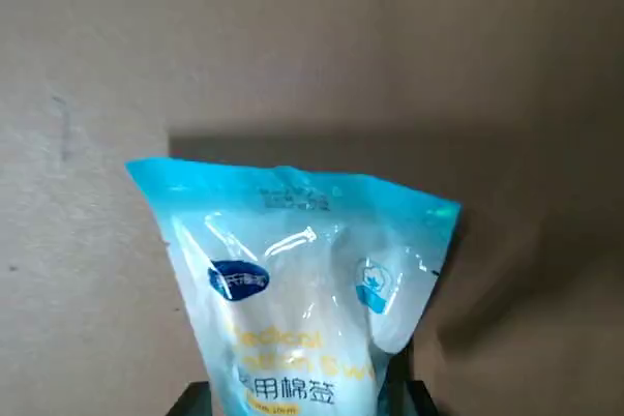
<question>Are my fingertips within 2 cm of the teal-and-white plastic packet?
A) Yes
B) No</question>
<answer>B) No</answer>
